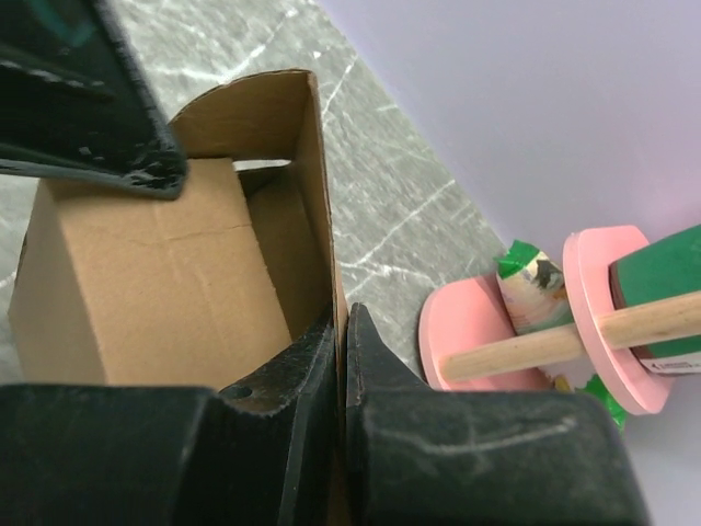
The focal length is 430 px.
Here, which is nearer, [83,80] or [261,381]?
[261,381]

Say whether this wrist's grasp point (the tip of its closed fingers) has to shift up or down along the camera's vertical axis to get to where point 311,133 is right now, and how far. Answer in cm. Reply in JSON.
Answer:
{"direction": "up", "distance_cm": 5.8}

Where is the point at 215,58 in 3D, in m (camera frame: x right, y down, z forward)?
(-0.144, -0.203, 0.430)

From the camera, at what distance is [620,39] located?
20.20 inches

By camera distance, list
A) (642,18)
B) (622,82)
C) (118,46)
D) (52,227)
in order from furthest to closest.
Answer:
(622,82)
(642,18)
(52,227)
(118,46)

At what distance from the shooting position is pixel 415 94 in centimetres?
65.3

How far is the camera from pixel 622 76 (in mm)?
537

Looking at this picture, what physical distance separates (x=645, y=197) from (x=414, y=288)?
38.2cm

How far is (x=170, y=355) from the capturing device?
0.428ft

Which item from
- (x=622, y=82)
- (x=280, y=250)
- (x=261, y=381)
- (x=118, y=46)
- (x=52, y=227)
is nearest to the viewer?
(x=261, y=381)

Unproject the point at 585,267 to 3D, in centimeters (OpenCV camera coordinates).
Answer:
(20.3, 0.6, 38.3)

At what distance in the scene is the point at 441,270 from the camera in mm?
583

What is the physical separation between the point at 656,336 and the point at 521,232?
0.425m

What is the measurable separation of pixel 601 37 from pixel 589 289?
34.7 cm

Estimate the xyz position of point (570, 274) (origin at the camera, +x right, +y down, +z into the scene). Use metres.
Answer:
(0.186, 0.012, 0.377)

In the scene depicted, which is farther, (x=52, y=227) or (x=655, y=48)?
(x=655, y=48)

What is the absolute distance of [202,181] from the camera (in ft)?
0.490

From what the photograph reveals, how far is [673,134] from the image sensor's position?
555 mm

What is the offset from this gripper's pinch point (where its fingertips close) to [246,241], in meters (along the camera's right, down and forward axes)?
(-0.035, -0.025, 0.006)

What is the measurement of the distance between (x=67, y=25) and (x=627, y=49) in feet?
2.002

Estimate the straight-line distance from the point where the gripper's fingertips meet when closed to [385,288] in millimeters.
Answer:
341

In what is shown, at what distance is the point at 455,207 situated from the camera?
66.9 cm

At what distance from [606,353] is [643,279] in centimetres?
9.0

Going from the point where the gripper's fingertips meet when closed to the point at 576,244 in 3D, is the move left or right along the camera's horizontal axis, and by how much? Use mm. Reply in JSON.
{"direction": "right", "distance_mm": 208}

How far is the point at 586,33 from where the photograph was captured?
0.522 meters

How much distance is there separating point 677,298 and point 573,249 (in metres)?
0.095

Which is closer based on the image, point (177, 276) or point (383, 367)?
point (383, 367)
